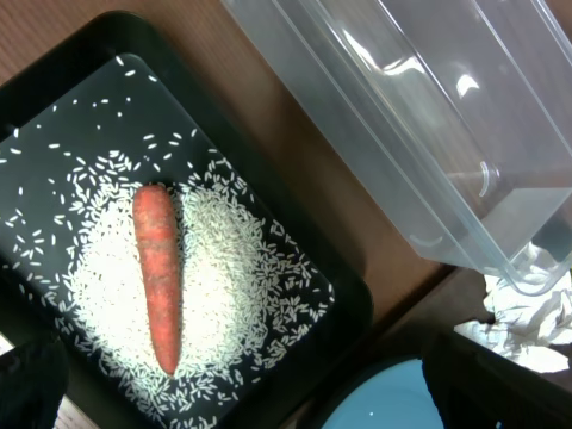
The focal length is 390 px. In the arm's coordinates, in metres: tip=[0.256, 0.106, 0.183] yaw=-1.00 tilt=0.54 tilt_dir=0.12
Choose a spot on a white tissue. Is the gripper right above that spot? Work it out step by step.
White tissue: pixel (534, 323)
Going straight down, the gripper lands at: (176, 270)
Gap right in the picture: about 0.310 m
Gap up in the picture: about -0.054 m
Picture right, in the arm's axes = (cos(yaw), sin(yaw)) = (cos(-1.00), sin(-1.00)) = (0.540, -0.841)
Picture up, in the arm's axes = (-sin(yaw), cos(yaw)) = (0.841, 0.540)
Move = gap right * picture right + gap up * picture up = 0.310 * (0.540, -0.841) + (-0.054) * (0.841, 0.540) = (0.122, -0.290) m
Target = tip + move = (0.256, 0.106) + (0.122, -0.290) = (0.378, -0.184) m
Distance to move = sqrt(0.122^2 + (-0.290)^2) = 0.315 m
Lined up (within 0.02 m)? 0.315 >= 0.02, so no
